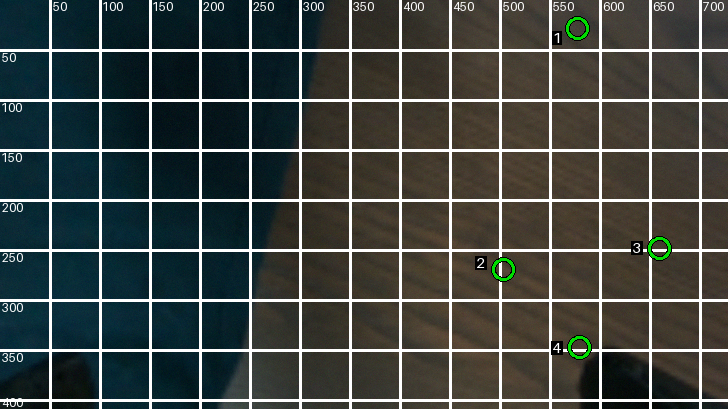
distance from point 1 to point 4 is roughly 19.5 cm
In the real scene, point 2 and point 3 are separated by 11.6 cm, point to point.
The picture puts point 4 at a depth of 32.1 cm.
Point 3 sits 34.3 cm from the camera.
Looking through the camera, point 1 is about 32.7 cm away.
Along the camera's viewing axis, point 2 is 30.6 cm out.
